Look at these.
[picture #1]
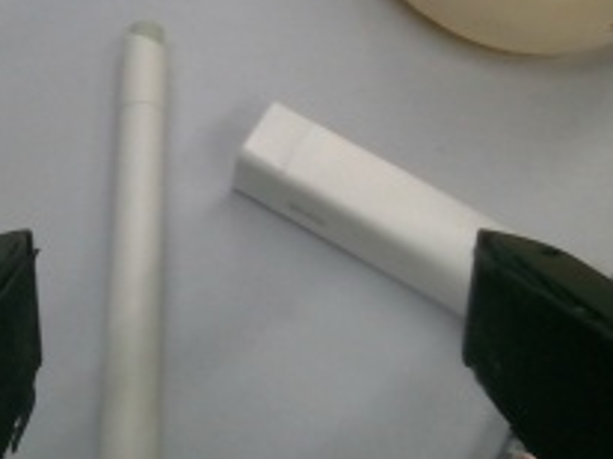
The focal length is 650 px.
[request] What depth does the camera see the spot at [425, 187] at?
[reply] 163 mm or so.
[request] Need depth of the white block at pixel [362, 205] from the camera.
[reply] Looks like 158 mm.
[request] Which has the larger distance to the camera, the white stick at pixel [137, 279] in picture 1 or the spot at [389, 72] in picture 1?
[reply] I think the spot at [389, 72] in picture 1.
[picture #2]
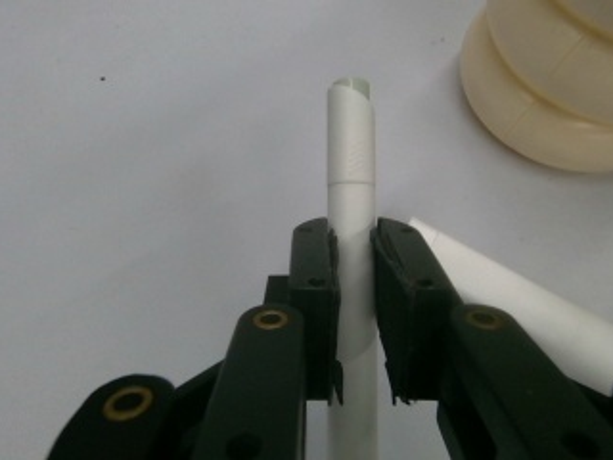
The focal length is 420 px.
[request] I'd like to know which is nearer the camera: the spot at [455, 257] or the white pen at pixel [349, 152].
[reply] The white pen at pixel [349, 152] is closer.
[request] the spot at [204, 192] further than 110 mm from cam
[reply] Yes.
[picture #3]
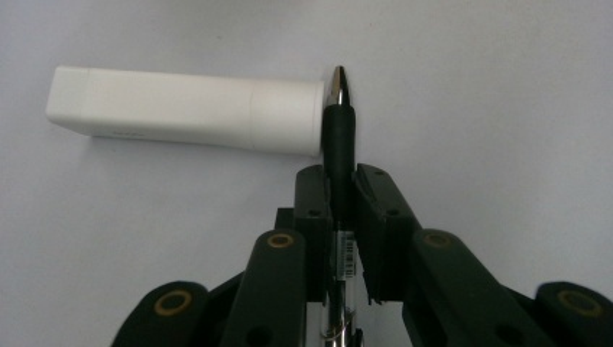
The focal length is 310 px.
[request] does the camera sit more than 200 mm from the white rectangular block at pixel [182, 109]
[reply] No.
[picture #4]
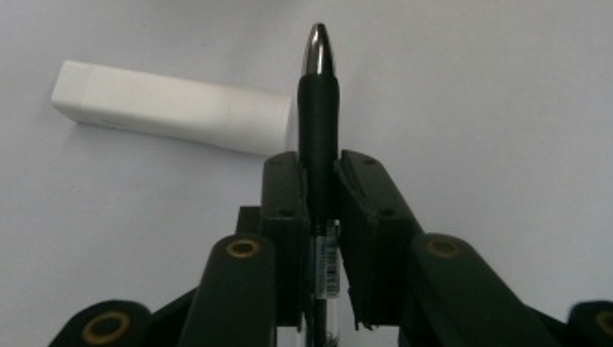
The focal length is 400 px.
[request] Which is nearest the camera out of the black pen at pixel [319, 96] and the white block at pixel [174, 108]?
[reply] I'd say the black pen.
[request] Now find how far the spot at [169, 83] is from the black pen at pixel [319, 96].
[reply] Around 77 mm.
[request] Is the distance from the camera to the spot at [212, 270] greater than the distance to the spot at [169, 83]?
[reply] No.
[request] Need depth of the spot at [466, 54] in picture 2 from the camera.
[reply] Its depth is about 188 mm.
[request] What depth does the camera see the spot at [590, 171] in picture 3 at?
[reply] I'd estimate 114 mm.
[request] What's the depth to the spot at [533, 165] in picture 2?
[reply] It's about 190 mm away.
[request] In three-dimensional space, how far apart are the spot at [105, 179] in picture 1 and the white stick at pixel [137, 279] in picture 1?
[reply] About 30 mm apart.
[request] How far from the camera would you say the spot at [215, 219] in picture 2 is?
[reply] The depth is 179 mm.
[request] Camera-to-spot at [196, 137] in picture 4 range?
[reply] 150 mm.
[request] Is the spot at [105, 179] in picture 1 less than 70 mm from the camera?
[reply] No.
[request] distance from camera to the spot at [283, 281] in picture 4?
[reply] Approximately 77 mm.
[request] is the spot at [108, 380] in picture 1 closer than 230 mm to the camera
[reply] Yes.
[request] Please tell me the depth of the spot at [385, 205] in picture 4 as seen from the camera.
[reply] It's about 78 mm away.
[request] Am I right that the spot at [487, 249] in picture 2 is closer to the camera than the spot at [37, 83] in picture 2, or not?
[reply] Yes.
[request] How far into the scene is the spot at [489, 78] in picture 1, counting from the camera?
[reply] The depth is 209 mm.
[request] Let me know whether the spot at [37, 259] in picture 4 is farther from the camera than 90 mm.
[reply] Yes.
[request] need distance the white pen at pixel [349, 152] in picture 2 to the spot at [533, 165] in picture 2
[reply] It's about 132 mm.
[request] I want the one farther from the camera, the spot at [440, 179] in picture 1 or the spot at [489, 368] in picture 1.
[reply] The spot at [440, 179] in picture 1, by depth.
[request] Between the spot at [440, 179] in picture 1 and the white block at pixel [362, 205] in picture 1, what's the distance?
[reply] 41 mm
